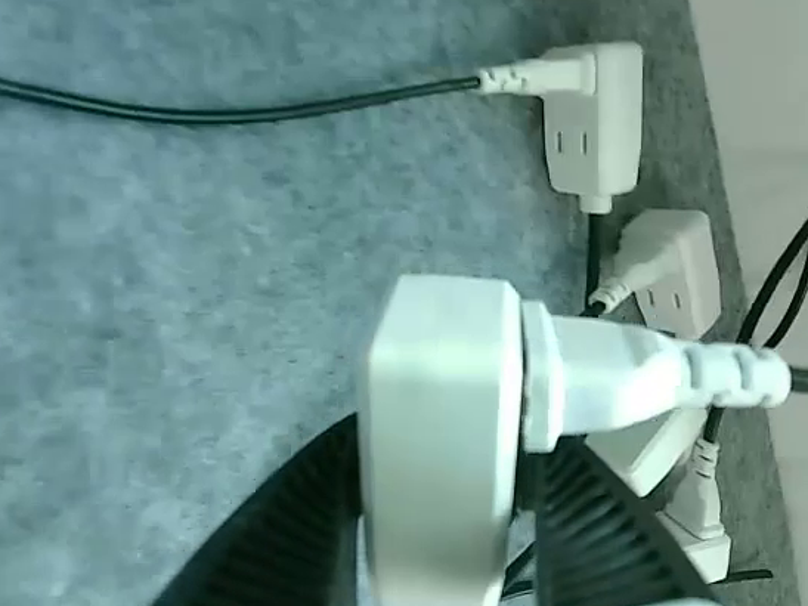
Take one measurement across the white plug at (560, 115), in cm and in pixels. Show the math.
Physical size ≈ 4.6 cm
Opposite edges: (560, 48), (560, 191)
Size in the image = 191 - 48 = 143 px
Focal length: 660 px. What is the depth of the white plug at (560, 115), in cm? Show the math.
Distance = focal length · physical size / size in the image = 660 · 4.6 / 143 = 21.2 cm
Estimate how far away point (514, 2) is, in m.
0.222
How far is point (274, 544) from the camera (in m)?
0.089
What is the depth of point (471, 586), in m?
0.111
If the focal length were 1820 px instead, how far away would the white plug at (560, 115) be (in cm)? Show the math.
Distance = focal length · physical size / size in the image = 1820 · 4.6 / 143 = 58.5 cm
